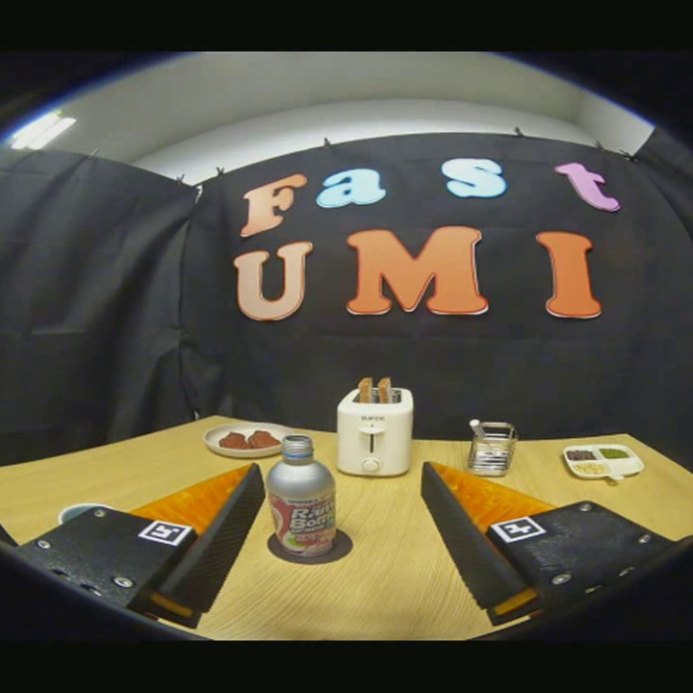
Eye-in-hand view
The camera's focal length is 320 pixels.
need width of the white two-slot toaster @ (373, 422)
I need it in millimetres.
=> around 122 mm
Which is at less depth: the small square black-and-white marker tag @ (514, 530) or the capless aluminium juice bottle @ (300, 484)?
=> the small square black-and-white marker tag
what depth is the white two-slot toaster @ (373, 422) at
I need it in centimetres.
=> around 48.2 cm
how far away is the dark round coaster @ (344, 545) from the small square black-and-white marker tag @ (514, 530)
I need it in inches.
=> around 12.6 in
